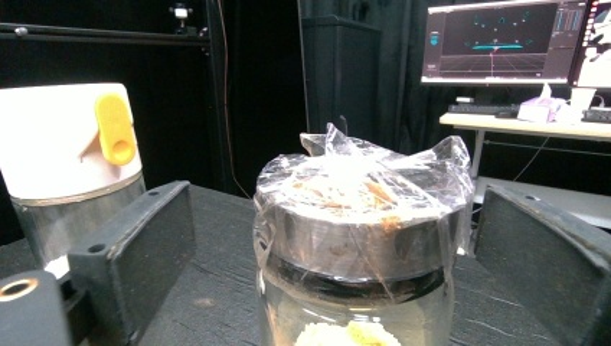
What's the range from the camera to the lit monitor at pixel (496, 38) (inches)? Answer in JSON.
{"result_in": 54.8}
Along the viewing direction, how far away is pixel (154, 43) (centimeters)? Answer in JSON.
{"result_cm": 114.8}
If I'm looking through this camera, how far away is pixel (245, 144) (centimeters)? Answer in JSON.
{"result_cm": 152.0}
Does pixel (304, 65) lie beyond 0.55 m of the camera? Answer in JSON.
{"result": true}
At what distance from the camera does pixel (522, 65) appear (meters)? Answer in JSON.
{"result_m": 1.374}
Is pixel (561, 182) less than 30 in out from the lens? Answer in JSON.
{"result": false}
